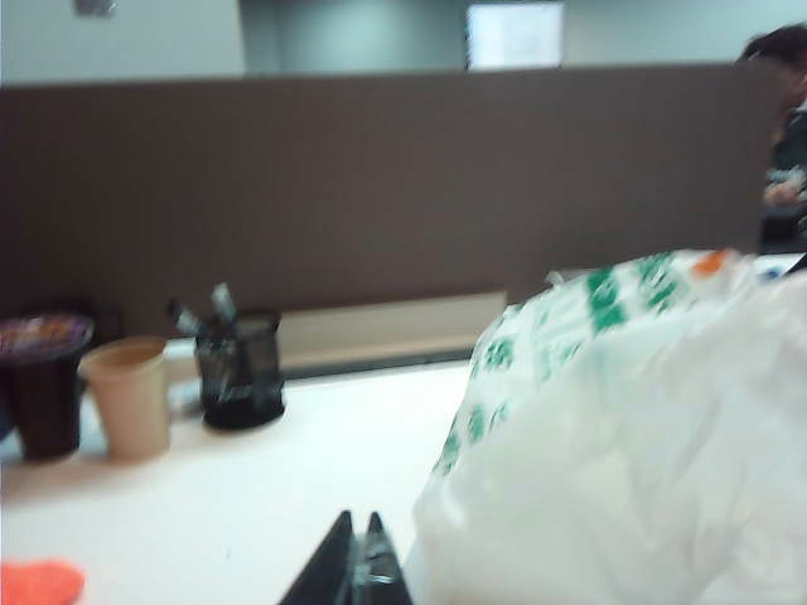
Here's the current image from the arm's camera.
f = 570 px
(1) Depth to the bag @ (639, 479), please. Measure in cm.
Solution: Roughly 30 centimeters.
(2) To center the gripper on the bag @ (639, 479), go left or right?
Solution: Right.
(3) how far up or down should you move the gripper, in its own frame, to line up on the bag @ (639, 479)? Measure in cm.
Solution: Down by 15 centimeters.
